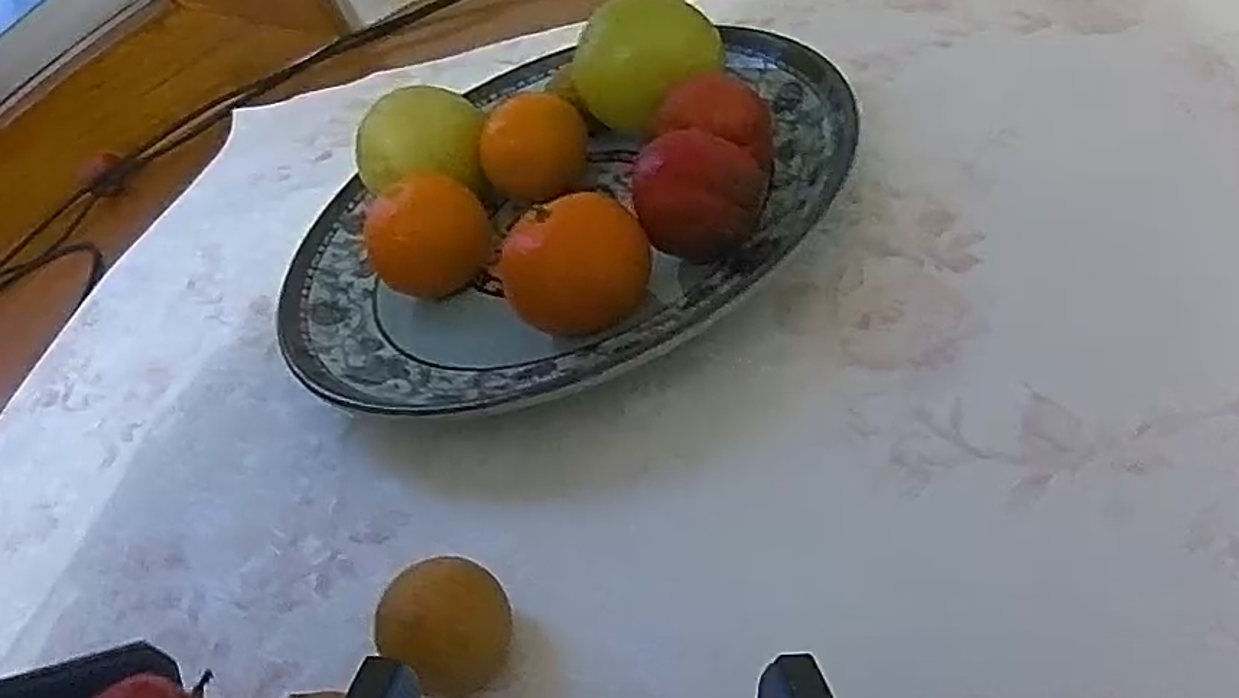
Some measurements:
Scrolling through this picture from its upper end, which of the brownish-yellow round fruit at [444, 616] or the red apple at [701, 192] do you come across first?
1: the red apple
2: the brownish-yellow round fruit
1: the red apple
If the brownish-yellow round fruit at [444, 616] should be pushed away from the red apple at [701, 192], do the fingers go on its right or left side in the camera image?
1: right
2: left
1: right
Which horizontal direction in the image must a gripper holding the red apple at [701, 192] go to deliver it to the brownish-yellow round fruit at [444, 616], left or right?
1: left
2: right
1: left
